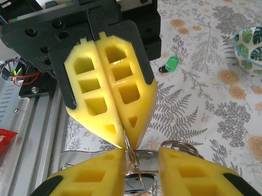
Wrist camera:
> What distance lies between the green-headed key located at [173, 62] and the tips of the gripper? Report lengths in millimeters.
302 mm
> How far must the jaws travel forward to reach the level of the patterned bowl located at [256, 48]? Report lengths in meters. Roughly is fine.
0.30 m
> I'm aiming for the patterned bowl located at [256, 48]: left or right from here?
Right
